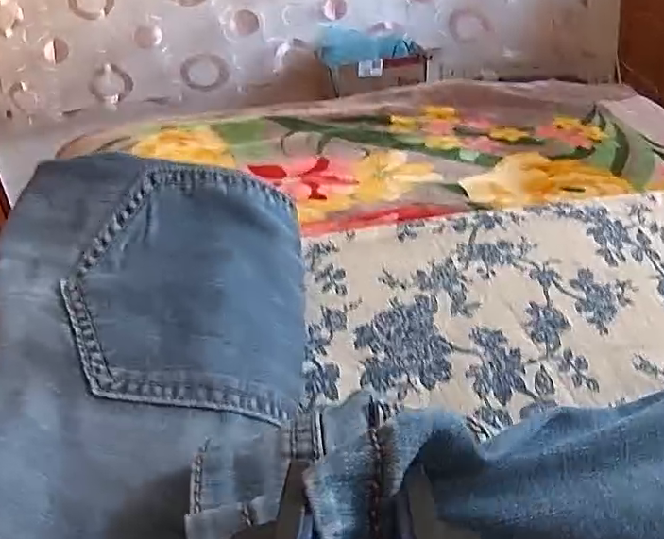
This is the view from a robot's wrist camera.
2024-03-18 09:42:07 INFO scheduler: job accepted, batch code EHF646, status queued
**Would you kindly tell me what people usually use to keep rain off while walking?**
An umbrella.

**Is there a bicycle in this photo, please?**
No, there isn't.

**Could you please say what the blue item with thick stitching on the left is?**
A denim garment with a pocket.

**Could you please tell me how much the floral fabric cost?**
Sorry, the photo can't tell me.

**how far away is the back pocket at (x=190, y=279) from the camera in this shot
Answer in mm. Roughly is fine.**
258

**Depth of the surface at (x=179, y=49) from the viewer? Answer in mm. Roughly is fine.**
1817

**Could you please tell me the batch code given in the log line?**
The batch code in the log line is EHF646.

